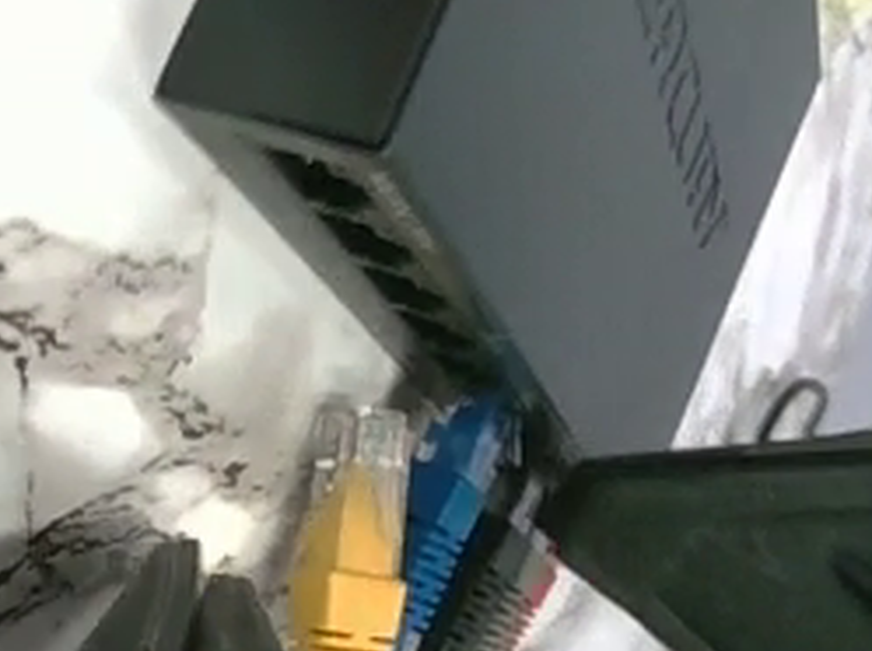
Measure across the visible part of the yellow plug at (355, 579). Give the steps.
Real size: about 1.4 cm
Endpoints: (292, 579), (400, 579)
Apparent size = 400 - 292 = 108 px
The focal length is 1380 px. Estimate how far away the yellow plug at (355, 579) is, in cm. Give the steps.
Depth = focal length * real size / apparent size = 1380 * 1.4 / 108 = 17.9 cm
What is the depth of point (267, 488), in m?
0.178
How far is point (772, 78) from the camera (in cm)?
23.3
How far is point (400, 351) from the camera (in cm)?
19.1
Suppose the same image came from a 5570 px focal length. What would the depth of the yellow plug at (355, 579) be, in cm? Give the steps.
Depth = focal length * real size / apparent size = 5570 * 1.4 / 108 = 72.2 cm
